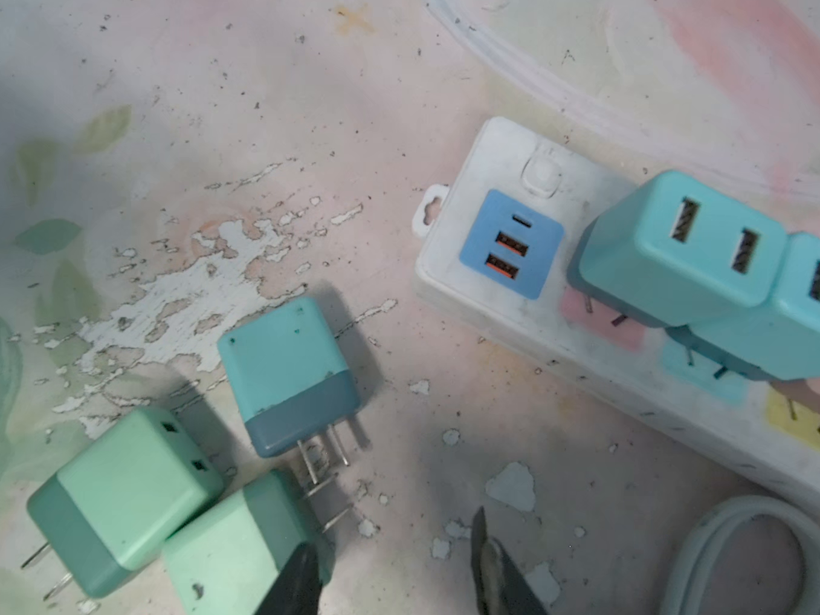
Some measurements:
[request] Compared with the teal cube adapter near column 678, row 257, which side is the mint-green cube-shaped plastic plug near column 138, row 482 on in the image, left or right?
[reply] left
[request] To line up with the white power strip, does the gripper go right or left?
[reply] right
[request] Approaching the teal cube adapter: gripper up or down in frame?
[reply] up
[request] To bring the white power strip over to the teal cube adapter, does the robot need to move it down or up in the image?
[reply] up
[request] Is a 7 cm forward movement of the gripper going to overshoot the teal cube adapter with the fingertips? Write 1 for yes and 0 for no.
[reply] 1
